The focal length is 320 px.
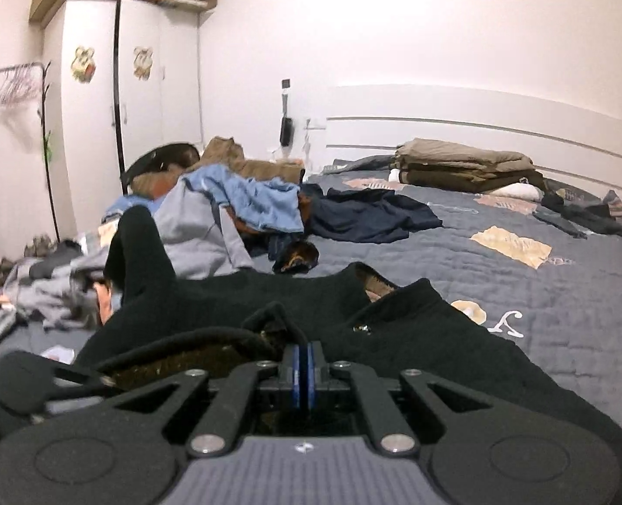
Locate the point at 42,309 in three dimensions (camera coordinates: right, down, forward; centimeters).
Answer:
(-40.6, 8.0, 35.8)

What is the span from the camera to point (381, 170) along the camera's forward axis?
153.6cm

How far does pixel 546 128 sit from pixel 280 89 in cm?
157.8

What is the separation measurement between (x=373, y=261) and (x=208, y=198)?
0.33 m

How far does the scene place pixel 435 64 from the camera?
4.502 feet

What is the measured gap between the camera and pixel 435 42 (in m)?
1.33

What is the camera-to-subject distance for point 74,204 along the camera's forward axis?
5.088 ft

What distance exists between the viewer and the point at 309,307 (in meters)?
0.35

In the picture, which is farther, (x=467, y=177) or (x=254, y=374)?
(x=467, y=177)

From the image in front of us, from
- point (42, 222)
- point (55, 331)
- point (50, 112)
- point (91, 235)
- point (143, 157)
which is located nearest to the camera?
point (55, 331)

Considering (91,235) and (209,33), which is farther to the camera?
(209,33)

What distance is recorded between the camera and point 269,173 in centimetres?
104.2

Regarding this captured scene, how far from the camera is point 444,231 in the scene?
73.7cm

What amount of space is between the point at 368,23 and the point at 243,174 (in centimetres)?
123.9

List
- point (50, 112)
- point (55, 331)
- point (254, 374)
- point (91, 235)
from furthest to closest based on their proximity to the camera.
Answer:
point (50, 112) > point (91, 235) > point (55, 331) > point (254, 374)

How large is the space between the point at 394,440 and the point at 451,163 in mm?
1330

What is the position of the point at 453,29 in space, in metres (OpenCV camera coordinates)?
(0.735, -1.158, 1.252)

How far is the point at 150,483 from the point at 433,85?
174.4cm

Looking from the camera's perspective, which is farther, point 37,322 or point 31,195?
point 31,195

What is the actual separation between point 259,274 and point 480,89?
4.905 ft

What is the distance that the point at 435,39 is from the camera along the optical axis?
1324mm

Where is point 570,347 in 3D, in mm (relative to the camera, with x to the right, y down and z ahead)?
(331, 113, 299)

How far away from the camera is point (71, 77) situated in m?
1.30
